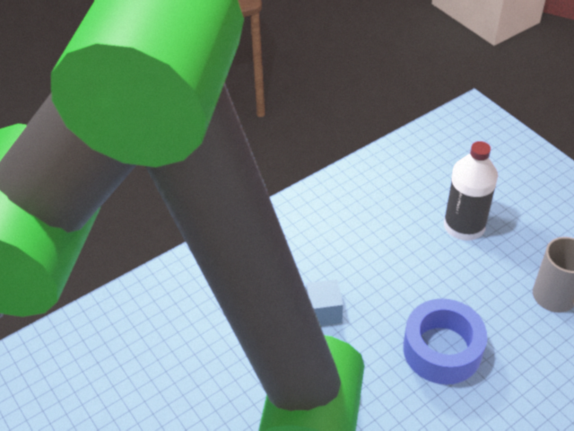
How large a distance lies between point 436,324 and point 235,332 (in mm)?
489

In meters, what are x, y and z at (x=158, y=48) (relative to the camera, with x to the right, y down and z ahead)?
(-0.081, -0.106, 0.511)

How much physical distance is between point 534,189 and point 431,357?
0.430 meters

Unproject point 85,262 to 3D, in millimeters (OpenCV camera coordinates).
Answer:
(-610, 143, 2465)

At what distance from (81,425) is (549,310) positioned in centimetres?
69.9

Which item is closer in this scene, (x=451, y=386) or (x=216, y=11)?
(x=216, y=11)

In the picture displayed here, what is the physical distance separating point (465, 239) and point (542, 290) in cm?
16.1

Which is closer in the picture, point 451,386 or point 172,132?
point 172,132

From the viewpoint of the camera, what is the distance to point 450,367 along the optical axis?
1.093 metres

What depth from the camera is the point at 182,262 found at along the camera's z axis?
128.6 cm

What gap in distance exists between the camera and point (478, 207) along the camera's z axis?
1.244 metres

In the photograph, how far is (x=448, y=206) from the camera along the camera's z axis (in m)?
1.282

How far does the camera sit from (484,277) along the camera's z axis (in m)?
1.252

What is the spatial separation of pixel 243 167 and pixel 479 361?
62.8 centimetres

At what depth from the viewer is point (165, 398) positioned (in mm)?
1125

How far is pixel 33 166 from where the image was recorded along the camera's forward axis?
0.595 metres

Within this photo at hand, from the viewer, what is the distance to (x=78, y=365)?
1164mm

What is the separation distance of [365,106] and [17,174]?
2396 millimetres

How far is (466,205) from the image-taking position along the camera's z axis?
1.242 meters

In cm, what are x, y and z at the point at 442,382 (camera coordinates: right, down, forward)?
(21.9, 23.4, 112.3)
